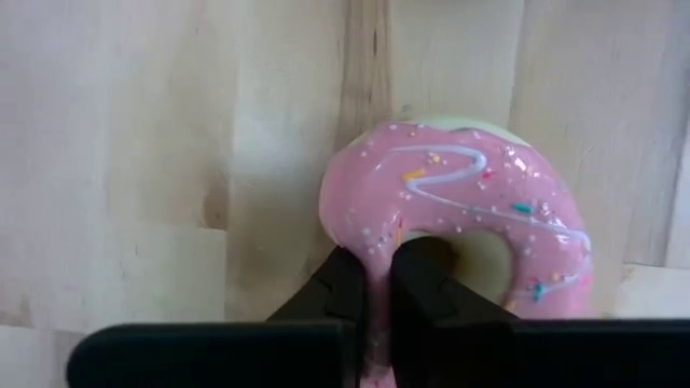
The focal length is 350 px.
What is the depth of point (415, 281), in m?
0.072
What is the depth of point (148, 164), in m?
0.118
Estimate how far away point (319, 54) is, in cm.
11.1
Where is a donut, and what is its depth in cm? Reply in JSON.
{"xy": [439, 177], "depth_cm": 8.8}
